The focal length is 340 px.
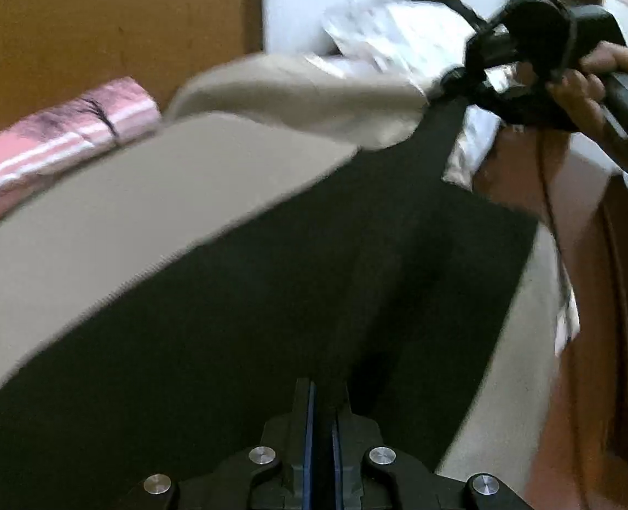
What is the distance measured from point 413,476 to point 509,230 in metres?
0.291

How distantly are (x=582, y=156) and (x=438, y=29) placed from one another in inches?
122.26

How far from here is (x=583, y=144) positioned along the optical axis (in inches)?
106.30

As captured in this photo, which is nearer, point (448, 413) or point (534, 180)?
point (448, 413)

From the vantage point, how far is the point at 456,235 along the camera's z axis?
0.279 metres

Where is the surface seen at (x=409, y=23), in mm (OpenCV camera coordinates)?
(290, -746, 854)

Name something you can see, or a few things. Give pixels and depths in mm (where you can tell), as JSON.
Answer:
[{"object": "pink striped cloth", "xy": [16, 150]}, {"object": "orange-brown wall", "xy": [71, 13]}, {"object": "beige pillow", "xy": [295, 90], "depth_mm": 584}, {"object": "beige sheet", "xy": [98, 237], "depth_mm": 263}]

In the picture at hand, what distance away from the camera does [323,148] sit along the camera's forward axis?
0.420m

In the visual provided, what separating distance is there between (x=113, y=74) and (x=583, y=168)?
3541 millimetres

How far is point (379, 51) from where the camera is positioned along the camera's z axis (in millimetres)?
742

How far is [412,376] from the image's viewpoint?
0.164 meters

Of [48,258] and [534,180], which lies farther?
[534,180]

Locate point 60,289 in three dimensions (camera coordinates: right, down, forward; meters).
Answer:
(-0.201, 0.019, 0.212)

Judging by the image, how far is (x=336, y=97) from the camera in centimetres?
60.4

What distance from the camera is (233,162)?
1.240 feet

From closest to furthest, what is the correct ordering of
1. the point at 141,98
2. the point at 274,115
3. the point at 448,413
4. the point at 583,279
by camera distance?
the point at 448,413
the point at 141,98
the point at 274,115
the point at 583,279

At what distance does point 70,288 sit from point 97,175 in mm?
222

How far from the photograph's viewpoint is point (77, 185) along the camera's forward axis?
0.348 metres
